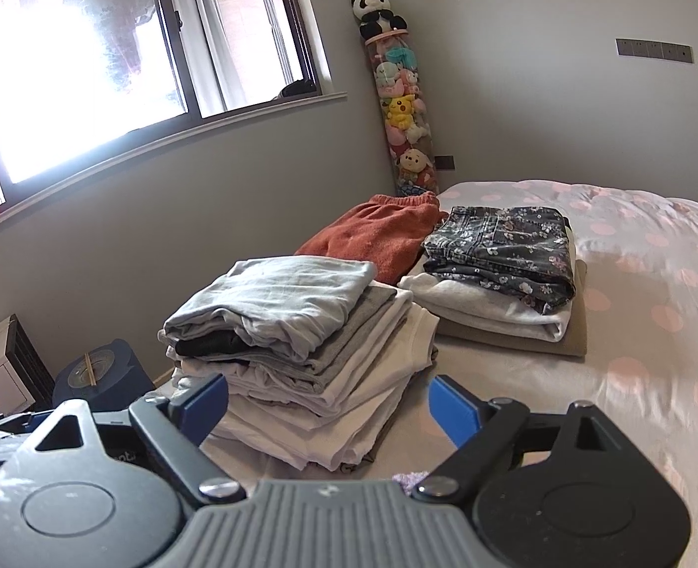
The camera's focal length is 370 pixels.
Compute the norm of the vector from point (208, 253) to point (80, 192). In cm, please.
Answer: 58.2 cm.
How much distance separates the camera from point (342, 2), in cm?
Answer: 168.1 cm.
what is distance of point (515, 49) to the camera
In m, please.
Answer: 1.513 m.
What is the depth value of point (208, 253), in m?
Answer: 1.429 m.
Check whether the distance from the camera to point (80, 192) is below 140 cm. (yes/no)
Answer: Yes.
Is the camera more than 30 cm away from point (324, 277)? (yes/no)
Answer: Yes.
